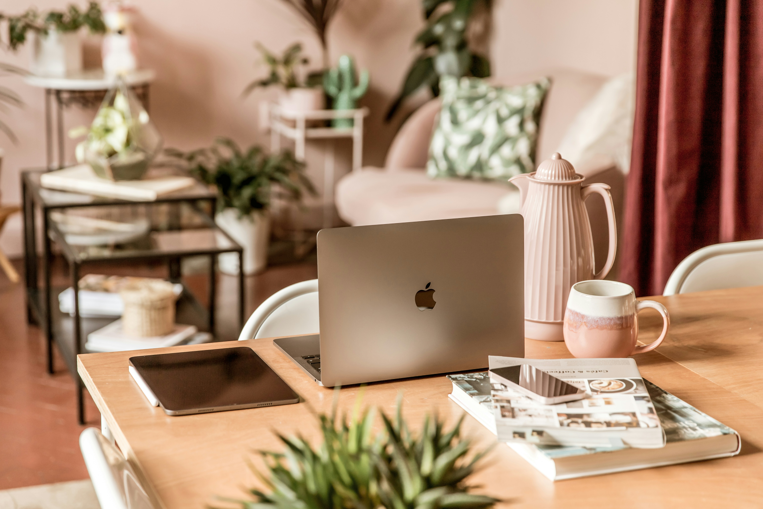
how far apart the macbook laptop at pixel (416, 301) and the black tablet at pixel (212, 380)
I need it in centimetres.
about 28.1 centimetres

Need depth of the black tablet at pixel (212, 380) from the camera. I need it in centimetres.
about 155.9 centimetres

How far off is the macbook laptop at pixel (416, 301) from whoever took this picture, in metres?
about 1.559 metres

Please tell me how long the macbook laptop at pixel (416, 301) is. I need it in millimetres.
about 336 millimetres

